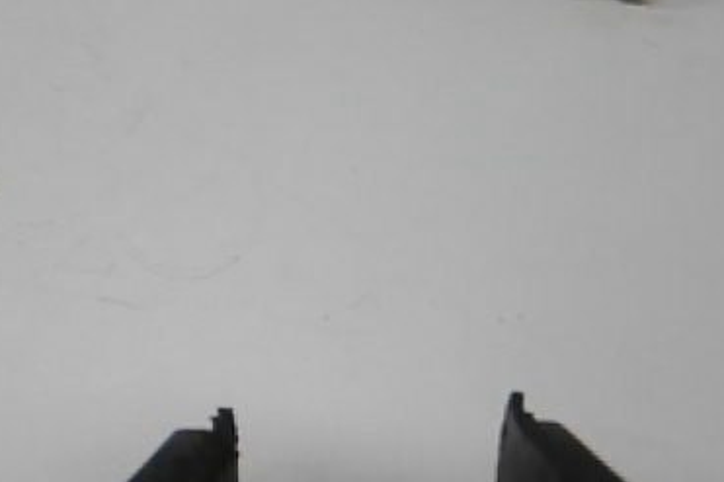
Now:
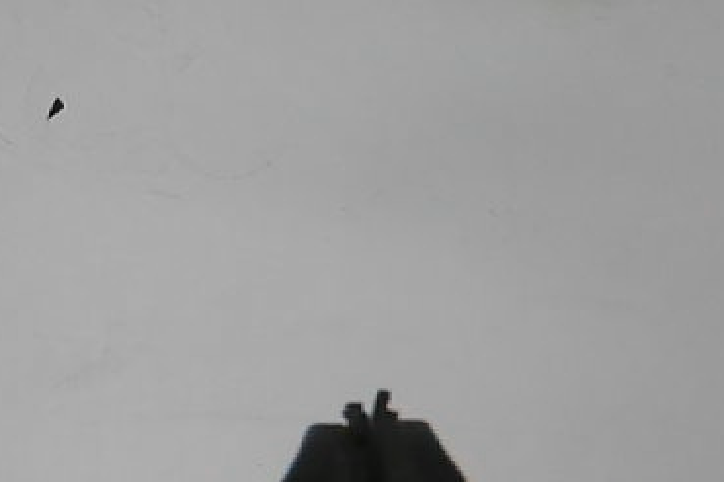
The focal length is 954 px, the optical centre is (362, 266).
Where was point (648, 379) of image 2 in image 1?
out of view
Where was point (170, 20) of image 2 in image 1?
[118, 59]
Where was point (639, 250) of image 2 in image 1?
[674, 371]
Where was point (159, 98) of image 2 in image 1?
[105, 171]
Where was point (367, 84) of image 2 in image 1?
[358, 146]
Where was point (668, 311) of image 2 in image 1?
[703, 451]
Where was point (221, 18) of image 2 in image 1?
[180, 55]
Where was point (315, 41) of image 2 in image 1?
[294, 86]
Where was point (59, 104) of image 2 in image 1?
out of view
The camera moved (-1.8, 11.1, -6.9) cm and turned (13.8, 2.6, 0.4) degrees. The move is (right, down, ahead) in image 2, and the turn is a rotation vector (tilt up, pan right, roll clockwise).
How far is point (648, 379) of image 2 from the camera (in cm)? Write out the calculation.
In image 1: out of view, so can't triangulate
Depth by eye ~ 33.9 cm
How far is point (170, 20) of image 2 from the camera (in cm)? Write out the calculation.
In image 1: (118, 59)
Lens distortion: small
With the camera's turn undone = (118, 59) rotated by (-13.8, -2.6, -0.4) degrees = (77, 293)
Parallax in y = 293 - 20 = 273 px
Pixels from centre = 293 - 266 = 27 px
Depth = (focal length * move down - pixels from centre * move ahead) / parallax = (954 * 11.1 - 27 * (-6.9)) / 273 = (10589.4 - (-186.3)) / 273 = 10775.7 / 273 = 39.5 cm
